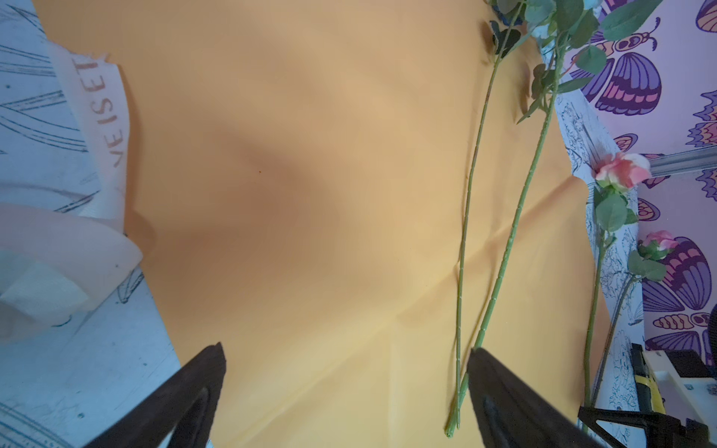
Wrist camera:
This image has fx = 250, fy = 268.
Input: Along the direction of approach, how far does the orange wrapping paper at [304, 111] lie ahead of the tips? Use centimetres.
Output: 13.3 centimetres
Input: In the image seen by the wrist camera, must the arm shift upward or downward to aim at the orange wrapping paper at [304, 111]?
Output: up
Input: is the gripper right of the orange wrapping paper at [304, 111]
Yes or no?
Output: yes
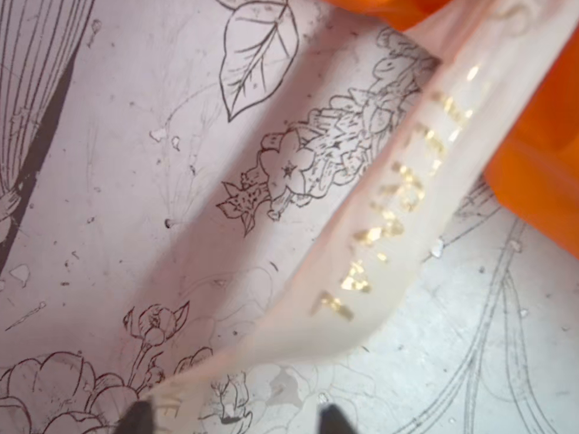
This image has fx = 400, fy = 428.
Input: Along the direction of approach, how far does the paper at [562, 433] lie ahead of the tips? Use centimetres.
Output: 2.1 centimetres
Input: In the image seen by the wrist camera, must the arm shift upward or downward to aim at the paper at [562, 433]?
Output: down
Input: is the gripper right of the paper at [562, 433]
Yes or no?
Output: no
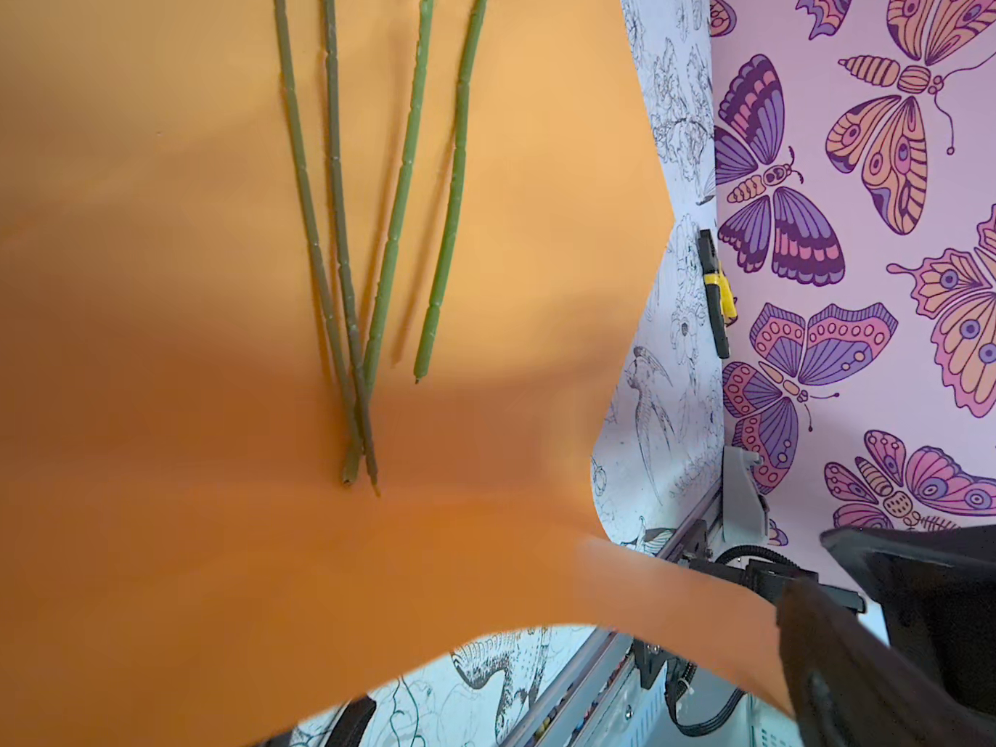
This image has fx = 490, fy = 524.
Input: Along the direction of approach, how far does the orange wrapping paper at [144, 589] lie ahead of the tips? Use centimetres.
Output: 3.0 centimetres
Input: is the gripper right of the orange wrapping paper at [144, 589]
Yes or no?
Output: yes
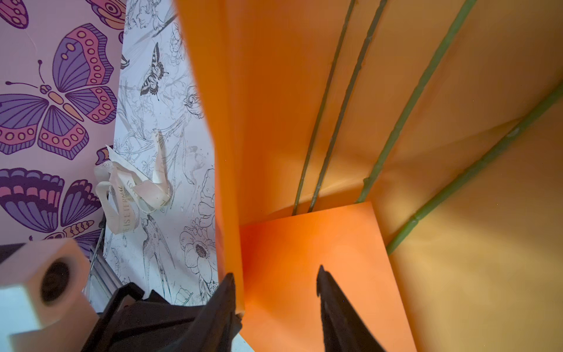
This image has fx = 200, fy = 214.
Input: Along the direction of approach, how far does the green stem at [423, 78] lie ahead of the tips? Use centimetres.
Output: 8.9 centimetres
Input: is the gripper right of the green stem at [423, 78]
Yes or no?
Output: no
